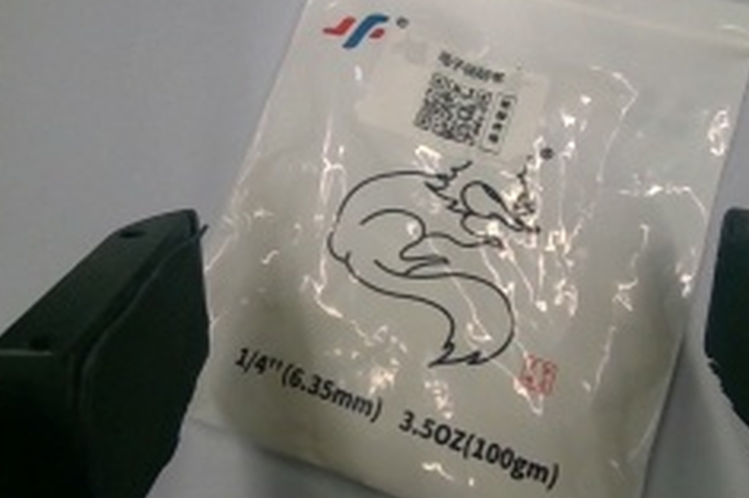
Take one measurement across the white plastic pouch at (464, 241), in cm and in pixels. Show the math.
True size ~ 7.6 cm
Endpoints: (236, 184), (685, 297)
Size in the image = sqrt((685 - 236)**2 + (297 - 184)**2) = 463 px
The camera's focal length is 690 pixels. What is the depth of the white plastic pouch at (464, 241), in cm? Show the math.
Depth = focal length * true size / size in the image = 690 * 7.6 / 463 = 11.3 cm
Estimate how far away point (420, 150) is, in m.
0.116
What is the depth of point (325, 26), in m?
0.124
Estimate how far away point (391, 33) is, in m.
0.123
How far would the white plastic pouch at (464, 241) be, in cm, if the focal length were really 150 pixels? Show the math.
Depth = focal length * true size / size in the image = 150 * 7.6 / 463 = 2.5 cm
